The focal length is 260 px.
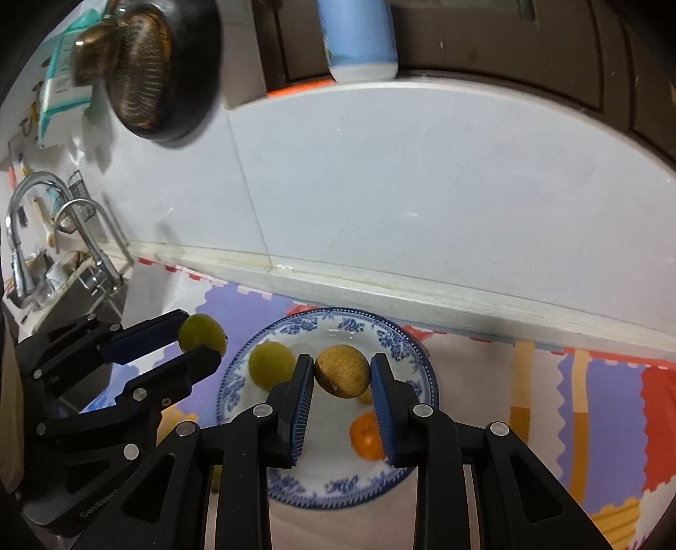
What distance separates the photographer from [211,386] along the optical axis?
259 millimetres

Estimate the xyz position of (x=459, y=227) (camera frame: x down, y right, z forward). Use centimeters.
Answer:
(-5.5, 10.1, 20.4)

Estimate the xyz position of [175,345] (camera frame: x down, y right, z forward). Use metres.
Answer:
(0.077, -0.234, 0.309)

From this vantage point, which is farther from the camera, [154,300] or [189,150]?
[154,300]

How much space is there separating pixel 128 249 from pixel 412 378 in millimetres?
703

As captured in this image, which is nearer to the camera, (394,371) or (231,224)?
(394,371)

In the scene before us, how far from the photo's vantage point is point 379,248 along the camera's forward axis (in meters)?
0.254

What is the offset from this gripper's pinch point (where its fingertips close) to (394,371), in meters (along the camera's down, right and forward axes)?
(0.043, 0.052, 0.118)

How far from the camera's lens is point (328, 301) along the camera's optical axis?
316mm

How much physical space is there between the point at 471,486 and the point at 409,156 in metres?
0.279

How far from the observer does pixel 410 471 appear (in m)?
0.168

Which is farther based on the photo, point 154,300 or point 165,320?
point 154,300

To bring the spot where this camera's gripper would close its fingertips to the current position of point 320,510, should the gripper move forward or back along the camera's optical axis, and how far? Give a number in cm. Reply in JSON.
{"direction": "forward", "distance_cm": 2.3}

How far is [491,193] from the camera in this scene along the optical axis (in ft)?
0.561

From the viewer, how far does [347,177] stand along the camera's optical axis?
0.211 meters

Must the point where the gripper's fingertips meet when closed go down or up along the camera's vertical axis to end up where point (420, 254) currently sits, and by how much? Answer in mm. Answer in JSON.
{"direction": "up", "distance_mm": 72}

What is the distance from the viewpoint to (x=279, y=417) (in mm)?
75

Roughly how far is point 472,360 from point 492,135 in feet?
0.696

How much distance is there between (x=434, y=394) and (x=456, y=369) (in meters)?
0.043

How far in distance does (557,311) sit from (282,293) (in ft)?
1.112

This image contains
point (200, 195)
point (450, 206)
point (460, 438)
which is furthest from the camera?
point (200, 195)

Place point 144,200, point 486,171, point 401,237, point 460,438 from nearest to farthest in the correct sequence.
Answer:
point 460,438 → point 486,171 → point 401,237 → point 144,200

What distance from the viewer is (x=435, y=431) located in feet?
0.216

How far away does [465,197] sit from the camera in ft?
0.601

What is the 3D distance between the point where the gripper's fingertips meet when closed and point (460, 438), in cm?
7.4

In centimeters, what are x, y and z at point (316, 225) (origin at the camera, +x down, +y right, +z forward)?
(-6.8, -2.6, 26.3)

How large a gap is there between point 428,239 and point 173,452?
234 mm
